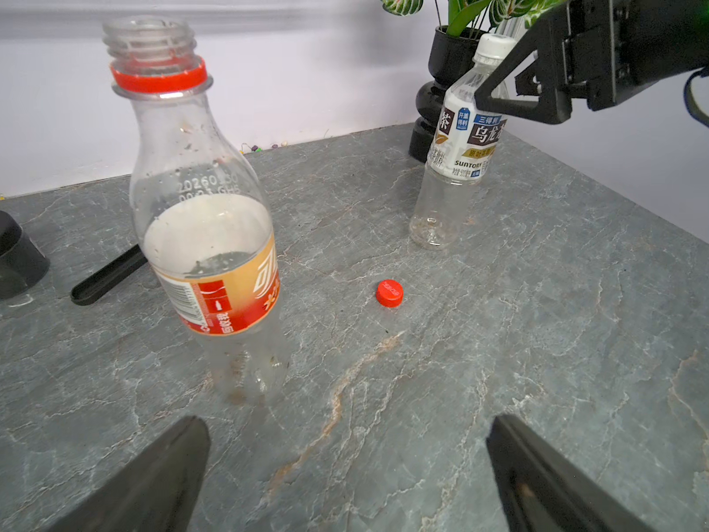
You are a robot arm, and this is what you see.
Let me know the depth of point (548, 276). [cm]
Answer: The camera is 38.3 centimetres from point (548, 276).
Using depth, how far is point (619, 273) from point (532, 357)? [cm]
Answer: roughly 20.2 centimetres
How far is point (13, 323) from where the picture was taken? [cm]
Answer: 27.5 centimetres.
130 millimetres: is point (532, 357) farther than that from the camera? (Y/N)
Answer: Y
